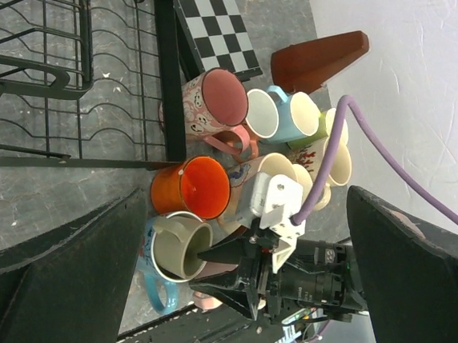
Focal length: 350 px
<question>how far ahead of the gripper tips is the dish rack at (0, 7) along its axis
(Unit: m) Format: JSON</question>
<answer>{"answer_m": 0.298}</answer>
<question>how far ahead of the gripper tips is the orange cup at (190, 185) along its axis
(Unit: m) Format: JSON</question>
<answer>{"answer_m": 0.205}</answer>
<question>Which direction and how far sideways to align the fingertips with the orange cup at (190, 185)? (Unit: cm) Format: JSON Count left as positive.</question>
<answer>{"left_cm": 8.3}</answer>
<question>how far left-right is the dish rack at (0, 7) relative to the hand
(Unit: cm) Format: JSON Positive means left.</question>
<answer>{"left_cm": 28.1}</answer>
